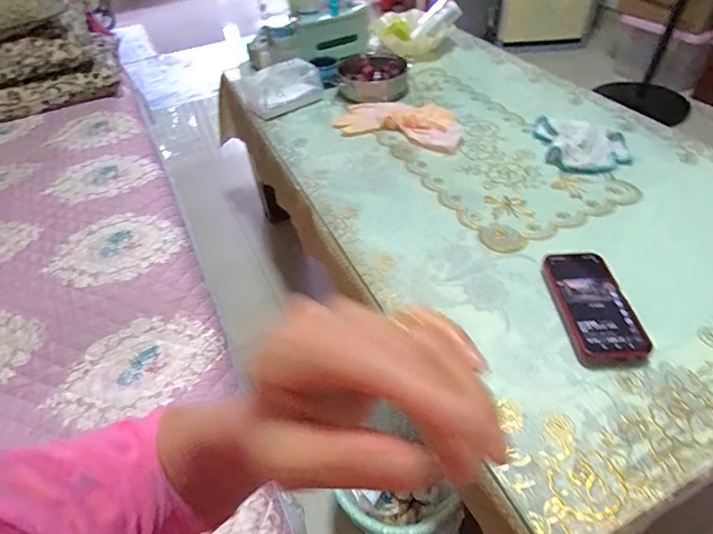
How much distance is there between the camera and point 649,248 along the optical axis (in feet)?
2.05

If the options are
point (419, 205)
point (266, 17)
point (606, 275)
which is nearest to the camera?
point (606, 275)

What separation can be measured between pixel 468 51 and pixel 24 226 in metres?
1.12

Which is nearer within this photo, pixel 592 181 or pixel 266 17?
pixel 592 181

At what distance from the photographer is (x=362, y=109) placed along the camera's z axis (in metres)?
0.97

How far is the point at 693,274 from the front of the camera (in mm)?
587

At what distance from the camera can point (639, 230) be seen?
25.75 inches

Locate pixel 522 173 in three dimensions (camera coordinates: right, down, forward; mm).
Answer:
(297, -167, 778)

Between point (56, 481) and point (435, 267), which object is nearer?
point (56, 481)

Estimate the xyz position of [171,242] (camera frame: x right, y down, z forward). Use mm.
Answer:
(-359, -48, 844)

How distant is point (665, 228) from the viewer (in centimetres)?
65.3

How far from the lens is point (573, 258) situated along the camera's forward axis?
1.961ft

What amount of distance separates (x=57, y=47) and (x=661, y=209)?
60.45 inches

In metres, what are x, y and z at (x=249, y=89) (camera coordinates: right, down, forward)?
(-0.237, -0.395, 0.963)

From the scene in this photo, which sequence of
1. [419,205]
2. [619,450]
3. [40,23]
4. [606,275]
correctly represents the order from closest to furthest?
1. [619,450]
2. [606,275]
3. [419,205]
4. [40,23]

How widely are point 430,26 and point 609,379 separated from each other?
1.05 meters

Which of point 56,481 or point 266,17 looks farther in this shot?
point 266,17

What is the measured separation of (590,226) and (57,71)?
1.42 meters

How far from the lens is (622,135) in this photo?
0.81 m

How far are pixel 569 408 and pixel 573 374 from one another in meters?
0.04

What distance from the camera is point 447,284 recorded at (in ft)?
1.98

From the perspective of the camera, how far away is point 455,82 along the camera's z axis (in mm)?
1091

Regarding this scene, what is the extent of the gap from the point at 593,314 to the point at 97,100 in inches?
57.02
